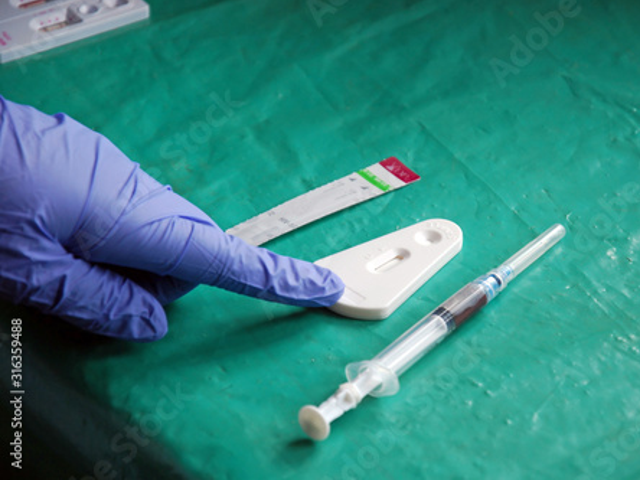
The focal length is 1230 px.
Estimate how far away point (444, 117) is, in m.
0.656
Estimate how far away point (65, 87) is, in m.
0.653
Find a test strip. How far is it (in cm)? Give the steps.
Position in the image: (326, 201)
Edges: (229, 234), (410, 169)
Span in pixels = √((410 − 229)² + (234 − 169)²) = 192 px
True span ≈ 9.3 cm
Depth = focal length × true span ÷ span in pixels = 1230 × 9.3 ÷ 192 = 59.6 cm
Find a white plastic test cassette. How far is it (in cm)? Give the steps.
Position in the image: (392, 267)
Edges: (330, 307), (460, 229)
Span in pixels = √((460 − 330)² + (307 − 229)²) = 152 px
True span ≈ 6.8 cm
Depth = focal length × true span ÷ span in pixels = 1230 × 6.8 ÷ 152 = 55.0 cm
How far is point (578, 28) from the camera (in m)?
0.727
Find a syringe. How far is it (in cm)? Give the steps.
Position in the image: (420, 339)
Edges: (304, 428), (561, 227)
Span in pixels = √((561 − 304)² + (428 − 227)²) = 326 px
True span ≈ 13.7 cm
Depth = focal length × true span ÷ span in pixels = 1230 × 13.7 ÷ 326 = 51.7 cm
